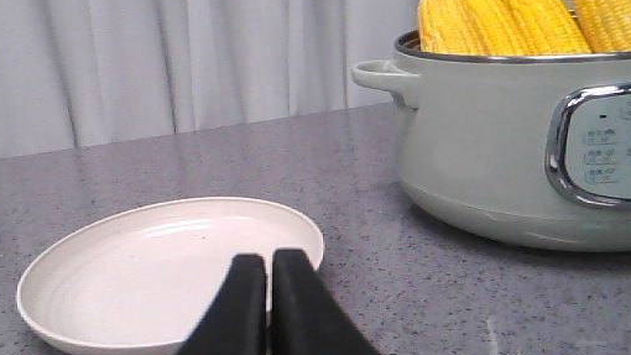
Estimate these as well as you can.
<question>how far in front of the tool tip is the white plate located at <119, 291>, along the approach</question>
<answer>~245 mm.</answer>
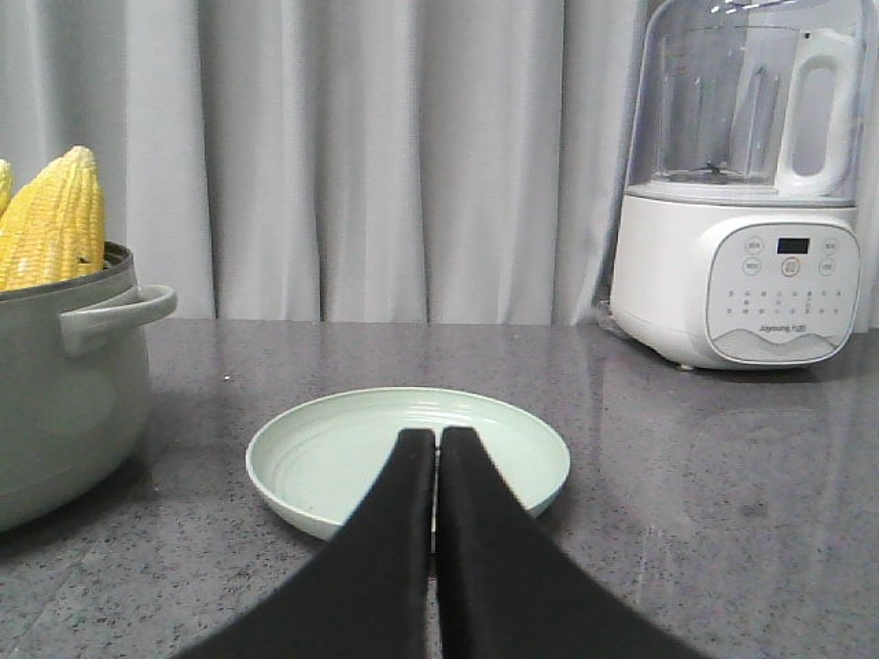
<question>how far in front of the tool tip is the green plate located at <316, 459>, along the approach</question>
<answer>~283 mm.</answer>
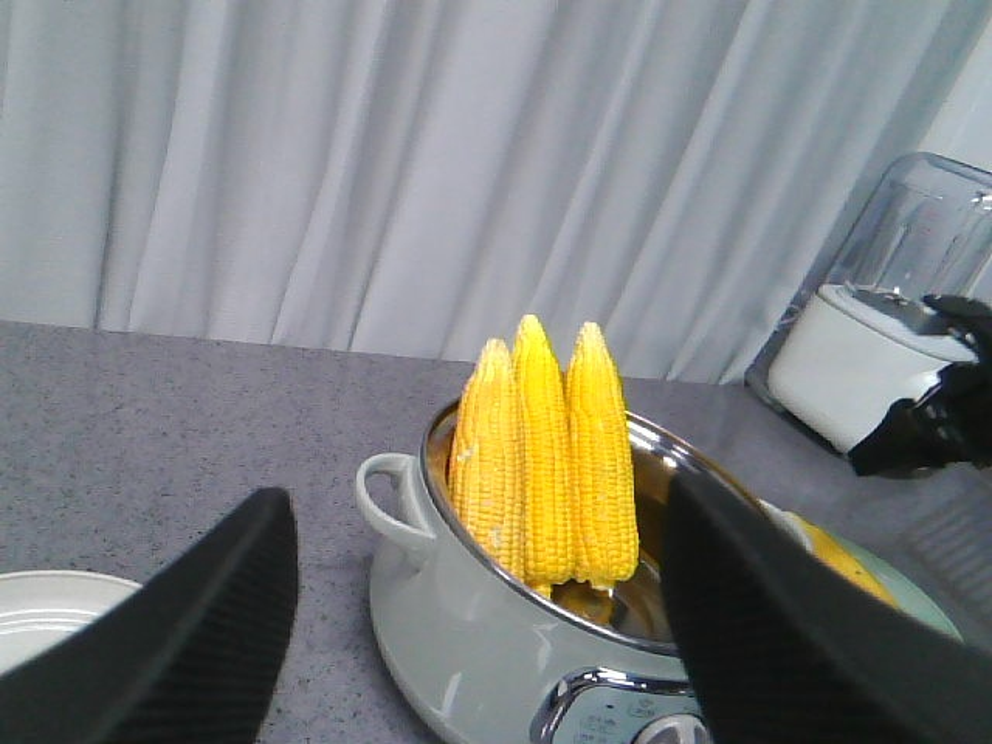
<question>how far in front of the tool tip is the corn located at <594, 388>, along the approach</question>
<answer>~381 mm.</answer>
